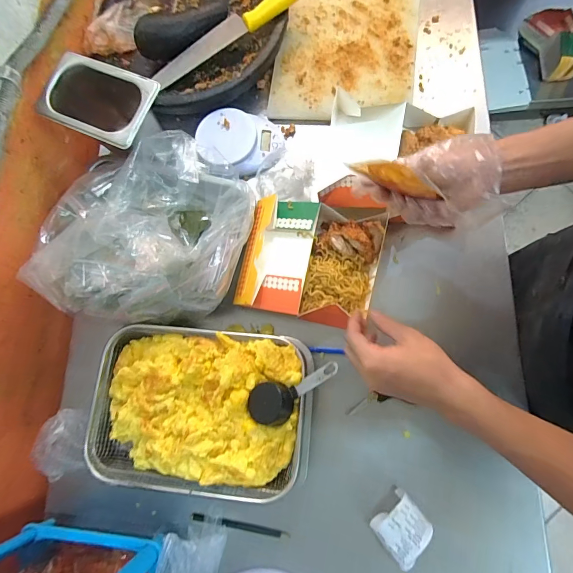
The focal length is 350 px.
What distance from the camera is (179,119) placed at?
0.654m

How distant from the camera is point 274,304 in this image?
51.2cm

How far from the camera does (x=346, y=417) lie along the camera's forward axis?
52.2cm

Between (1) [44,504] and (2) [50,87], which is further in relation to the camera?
(1) [44,504]

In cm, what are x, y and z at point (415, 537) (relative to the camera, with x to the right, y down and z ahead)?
(16.1, 31.2, 43.5)

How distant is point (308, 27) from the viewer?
655mm

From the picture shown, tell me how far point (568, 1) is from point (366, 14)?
1366mm

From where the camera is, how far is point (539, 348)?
43.2 centimetres

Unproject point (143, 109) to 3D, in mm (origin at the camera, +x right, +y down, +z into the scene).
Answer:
(-205, -253, 499)

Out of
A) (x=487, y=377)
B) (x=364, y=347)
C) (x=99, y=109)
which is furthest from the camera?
(x=99, y=109)

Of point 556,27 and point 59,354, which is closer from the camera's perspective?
point 59,354

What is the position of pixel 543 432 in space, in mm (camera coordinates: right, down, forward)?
(224, 127, 304)

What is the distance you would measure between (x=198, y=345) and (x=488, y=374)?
0.399 m

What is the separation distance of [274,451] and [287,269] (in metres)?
0.249

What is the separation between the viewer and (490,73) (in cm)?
129.9

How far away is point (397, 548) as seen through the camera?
43.6 centimetres

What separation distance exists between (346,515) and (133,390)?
1.151 ft

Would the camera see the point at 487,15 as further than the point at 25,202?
Yes

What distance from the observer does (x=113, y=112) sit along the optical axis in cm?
62.3

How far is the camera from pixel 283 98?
0.619 metres

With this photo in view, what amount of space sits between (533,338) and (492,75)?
1.282 m

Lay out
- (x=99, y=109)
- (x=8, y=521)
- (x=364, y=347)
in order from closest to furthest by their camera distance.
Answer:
(x=364, y=347) < (x=8, y=521) < (x=99, y=109)

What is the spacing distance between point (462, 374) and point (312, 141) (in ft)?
1.501
